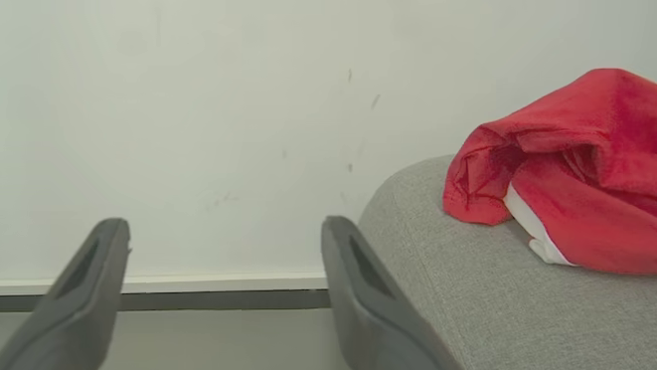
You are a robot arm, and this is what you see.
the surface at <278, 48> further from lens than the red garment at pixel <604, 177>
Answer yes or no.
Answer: yes
